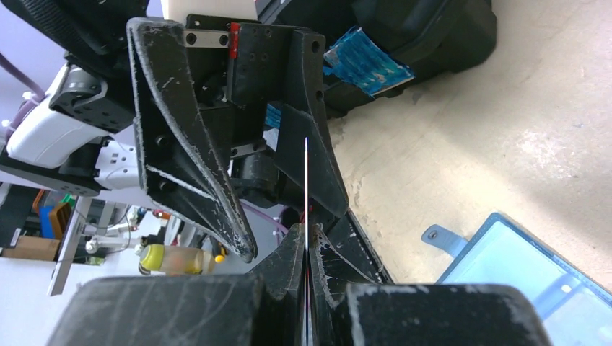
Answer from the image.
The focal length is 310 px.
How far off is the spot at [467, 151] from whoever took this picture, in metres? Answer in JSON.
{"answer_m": 0.336}

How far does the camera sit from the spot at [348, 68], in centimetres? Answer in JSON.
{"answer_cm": 34.6}

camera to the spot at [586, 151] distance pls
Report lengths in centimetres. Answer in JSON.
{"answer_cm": 25.0}

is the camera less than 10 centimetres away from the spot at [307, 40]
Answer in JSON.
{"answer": false}

